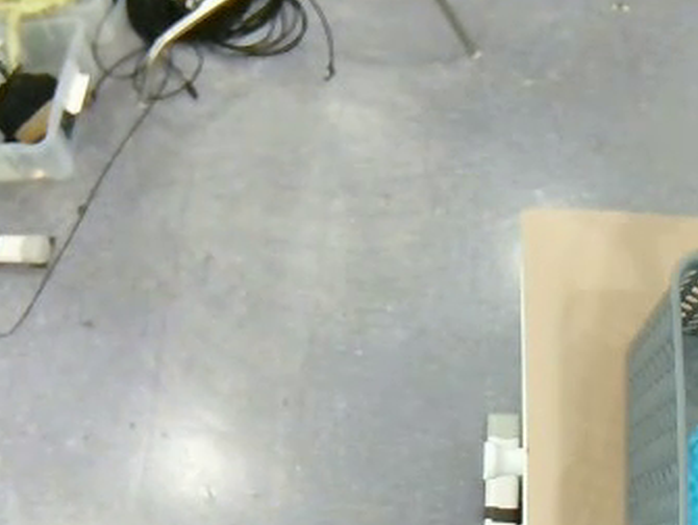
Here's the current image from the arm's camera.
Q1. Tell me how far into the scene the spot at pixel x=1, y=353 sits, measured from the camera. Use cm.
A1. 147 cm

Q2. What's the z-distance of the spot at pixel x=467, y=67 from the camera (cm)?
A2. 167 cm

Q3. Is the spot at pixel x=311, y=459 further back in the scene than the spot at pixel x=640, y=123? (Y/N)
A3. N

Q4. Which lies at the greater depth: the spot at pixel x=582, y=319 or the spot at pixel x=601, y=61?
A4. The spot at pixel x=601, y=61

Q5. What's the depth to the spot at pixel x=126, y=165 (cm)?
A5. 162 cm

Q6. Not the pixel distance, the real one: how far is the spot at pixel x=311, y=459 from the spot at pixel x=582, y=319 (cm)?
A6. 91 cm

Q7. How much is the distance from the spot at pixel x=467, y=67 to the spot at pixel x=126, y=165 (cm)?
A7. 79 cm

